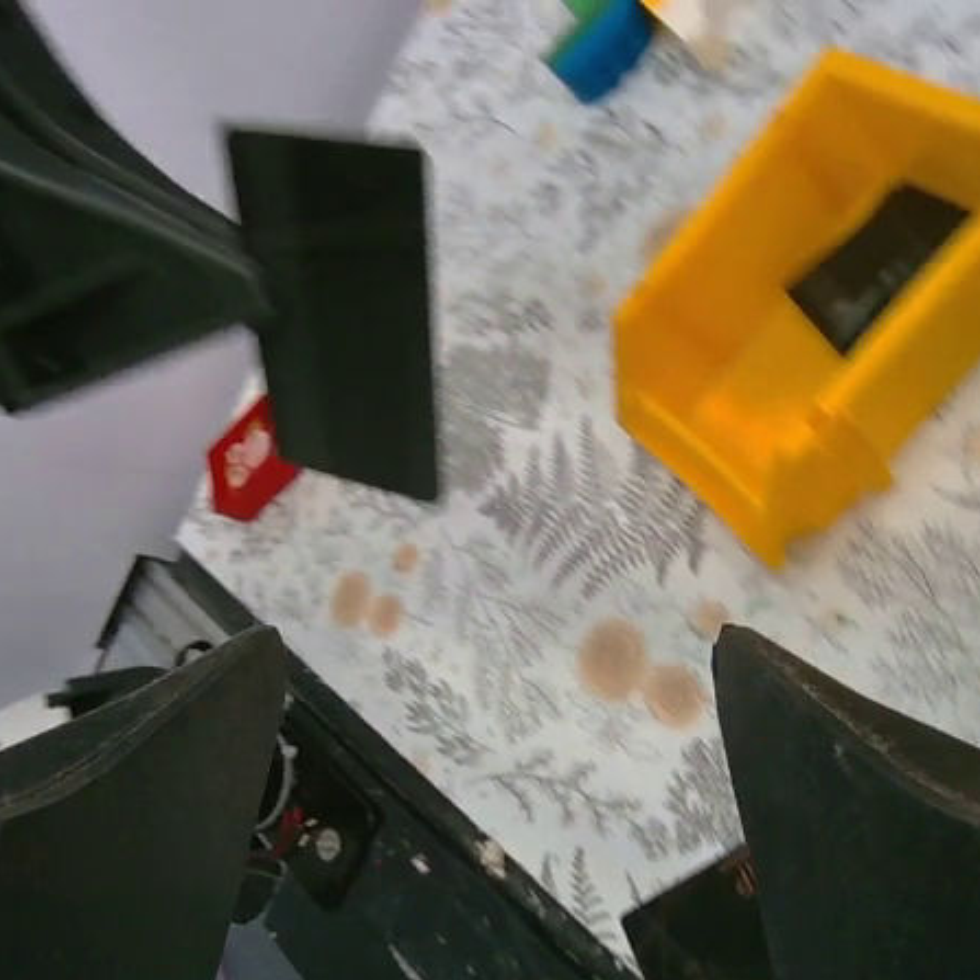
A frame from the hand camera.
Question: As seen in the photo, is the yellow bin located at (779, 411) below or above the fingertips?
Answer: Above

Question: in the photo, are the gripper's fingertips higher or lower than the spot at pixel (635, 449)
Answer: Lower

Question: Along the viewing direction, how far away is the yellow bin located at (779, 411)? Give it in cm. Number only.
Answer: 40.7

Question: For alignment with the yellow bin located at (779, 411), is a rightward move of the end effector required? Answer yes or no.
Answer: Yes

